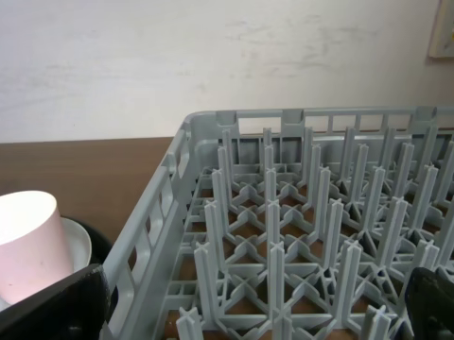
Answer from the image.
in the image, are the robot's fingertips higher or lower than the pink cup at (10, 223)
lower
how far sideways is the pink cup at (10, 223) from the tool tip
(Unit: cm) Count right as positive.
-22.8
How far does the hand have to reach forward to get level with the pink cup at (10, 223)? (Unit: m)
0.165
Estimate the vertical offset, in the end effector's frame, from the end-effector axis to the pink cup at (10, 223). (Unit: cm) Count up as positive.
-9.4
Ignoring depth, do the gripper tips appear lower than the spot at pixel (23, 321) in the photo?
no
